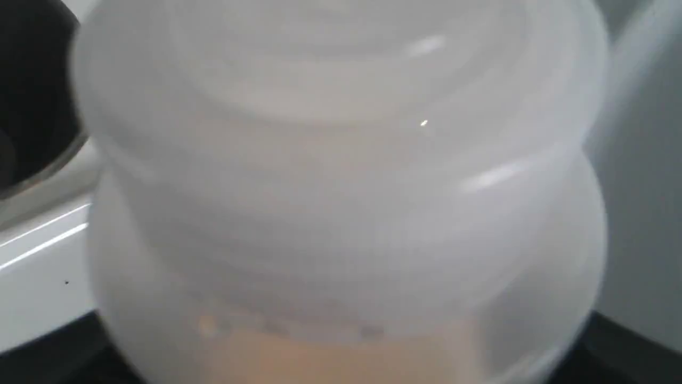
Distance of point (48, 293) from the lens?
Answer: 257 millimetres.
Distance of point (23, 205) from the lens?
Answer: 256 millimetres.
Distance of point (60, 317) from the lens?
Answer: 258 millimetres.
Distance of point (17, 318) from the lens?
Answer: 245 millimetres.
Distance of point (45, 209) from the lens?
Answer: 262 millimetres.
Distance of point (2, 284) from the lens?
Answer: 244 millimetres.
